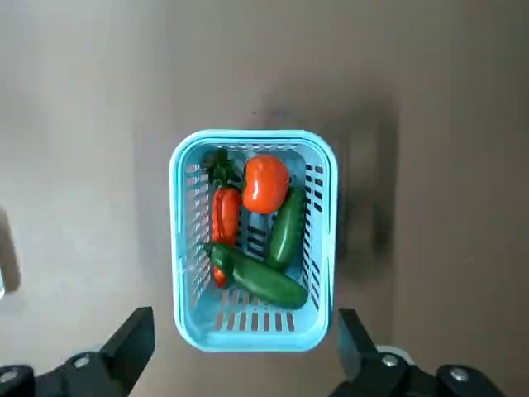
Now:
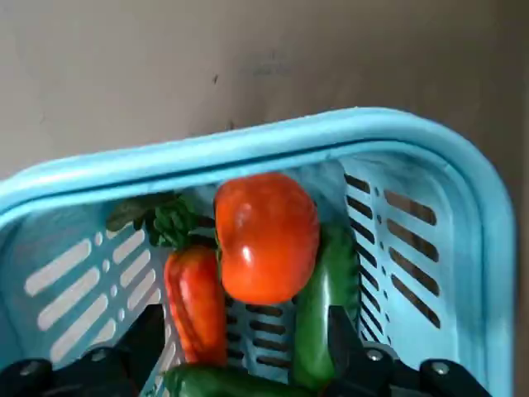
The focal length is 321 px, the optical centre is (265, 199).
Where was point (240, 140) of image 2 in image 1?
[265, 132]
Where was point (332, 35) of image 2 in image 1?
[310, 102]
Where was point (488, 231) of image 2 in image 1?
[331, 170]
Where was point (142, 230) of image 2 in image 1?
[207, 174]
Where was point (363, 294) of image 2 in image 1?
[306, 224]
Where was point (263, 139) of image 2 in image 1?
[271, 133]
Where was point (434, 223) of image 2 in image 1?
[322, 172]
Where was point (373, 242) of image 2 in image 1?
[310, 192]
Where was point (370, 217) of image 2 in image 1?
[311, 181]
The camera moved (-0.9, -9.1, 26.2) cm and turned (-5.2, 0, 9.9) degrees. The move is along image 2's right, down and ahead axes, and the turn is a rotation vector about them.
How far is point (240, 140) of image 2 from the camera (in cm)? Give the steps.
Match in image 1: (265, 132)
Lens distortion: small
With the camera's turn undone = (265, 132) rotated by (5.2, 0, -9.9) degrees = (251, 102)
Parallax in y = 102 - 140 = -38 px
Pixels from centre = 102 - 199 = -97 px
Depth = (focal length * move down - pixels from centre * move ahead) / parallax = (321 * (-9.1) - (-97) * 26.2) / (-38) = (-2921.1 - (-2541.4)) / (-38) = -379.7 / (-38) = 10.0 cm
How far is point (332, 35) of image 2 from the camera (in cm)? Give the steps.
Match in image 1: (310, 102)
Lens distortion: small
With the camera's turn undone = (310, 102) rotated by (5.2, 0, -9.9) degrees = (291, 63)
Parallax in x = 291 - 332 = -41 px
Pixels from centre = 291 - 265 = 26 px
Depth = (focal length * move right - pixels from centre * move ahead) / parallax = (321 * (-0.9) - 26 * 26.2) / (-41) = (-288.9 - 681.2) / (-41) = -970.1 / (-41) = 23.7 cm
